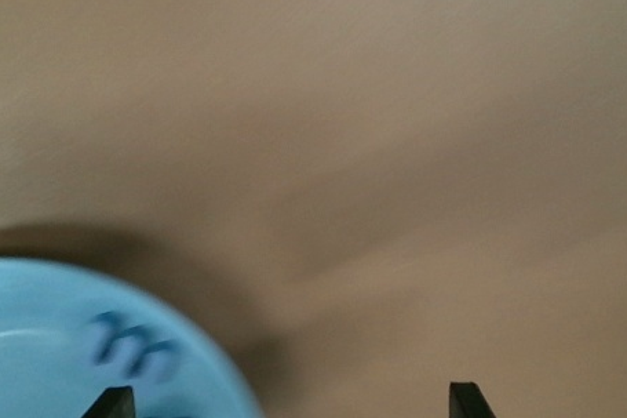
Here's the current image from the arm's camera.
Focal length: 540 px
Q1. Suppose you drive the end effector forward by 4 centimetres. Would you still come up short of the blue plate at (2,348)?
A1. yes

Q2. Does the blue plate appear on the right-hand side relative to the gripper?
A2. no

